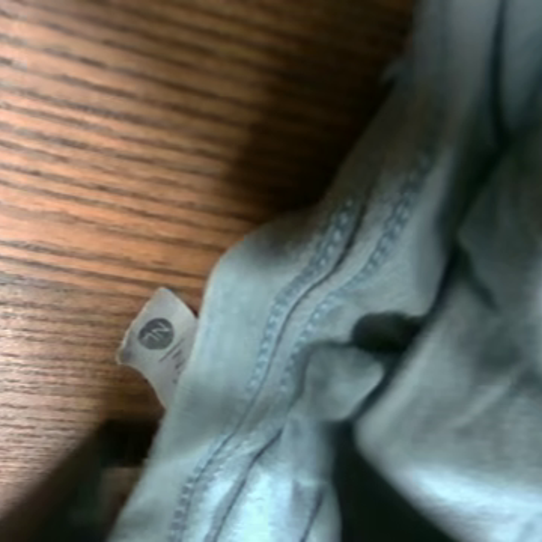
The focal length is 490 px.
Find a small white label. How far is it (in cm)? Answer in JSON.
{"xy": [157, 341], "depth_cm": 9.0}
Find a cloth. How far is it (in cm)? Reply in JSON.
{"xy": [452, 315], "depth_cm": 8.8}
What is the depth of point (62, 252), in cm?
8.2
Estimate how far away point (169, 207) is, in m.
0.08
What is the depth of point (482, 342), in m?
0.09
